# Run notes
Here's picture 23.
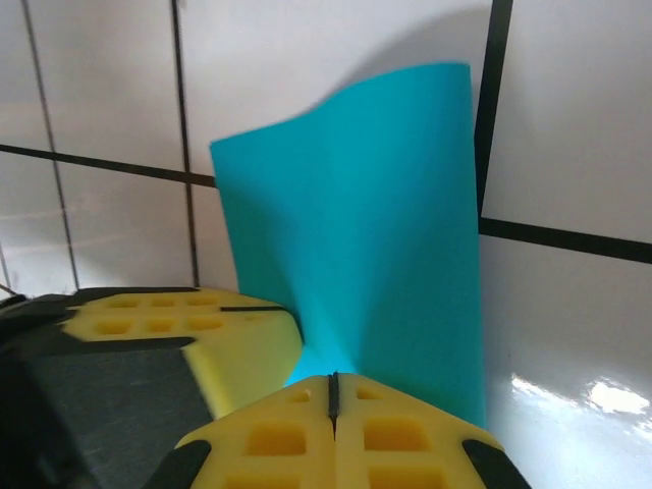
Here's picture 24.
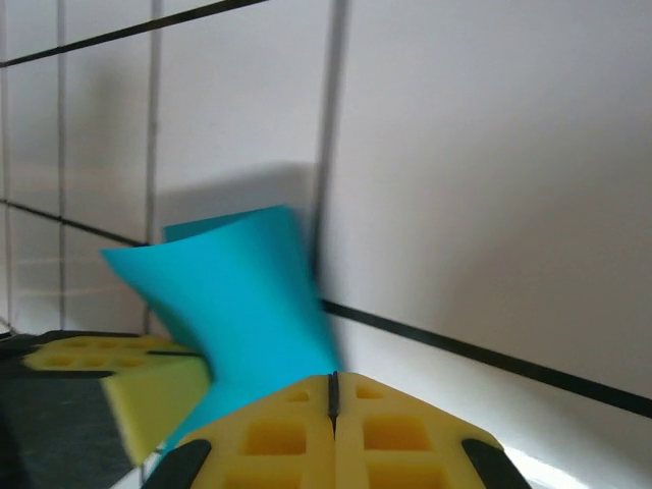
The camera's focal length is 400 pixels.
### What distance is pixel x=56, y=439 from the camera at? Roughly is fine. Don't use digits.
Thirteen centimetres.

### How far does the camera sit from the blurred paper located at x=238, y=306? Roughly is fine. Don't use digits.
Fourteen centimetres.

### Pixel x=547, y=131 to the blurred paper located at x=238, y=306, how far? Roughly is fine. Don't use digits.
Ten centimetres.

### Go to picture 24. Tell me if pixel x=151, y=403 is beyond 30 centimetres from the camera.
No.

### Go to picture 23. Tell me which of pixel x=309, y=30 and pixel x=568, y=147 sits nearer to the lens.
Pixel x=568, y=147.

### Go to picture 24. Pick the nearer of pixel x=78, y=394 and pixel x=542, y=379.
Pixel x=542, y=379.

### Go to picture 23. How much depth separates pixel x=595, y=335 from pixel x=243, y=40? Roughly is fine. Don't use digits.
Three centimetres.

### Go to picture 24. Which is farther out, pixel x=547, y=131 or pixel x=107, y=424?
Pixel x=107, y=424.

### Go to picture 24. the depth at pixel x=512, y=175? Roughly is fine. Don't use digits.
Nine centimetres.

